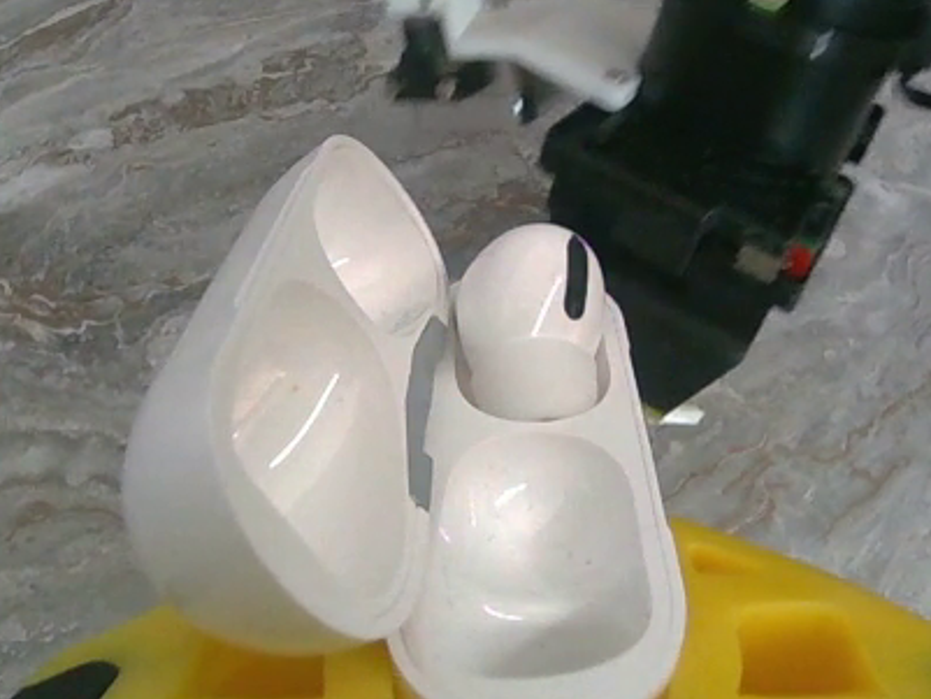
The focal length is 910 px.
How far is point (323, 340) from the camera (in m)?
0.071
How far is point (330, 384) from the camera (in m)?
0.068
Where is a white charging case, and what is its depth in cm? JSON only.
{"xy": [326, 502], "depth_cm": 6.0}
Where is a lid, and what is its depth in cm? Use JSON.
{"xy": [275, 486], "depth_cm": 5.7}
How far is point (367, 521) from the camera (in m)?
0.061
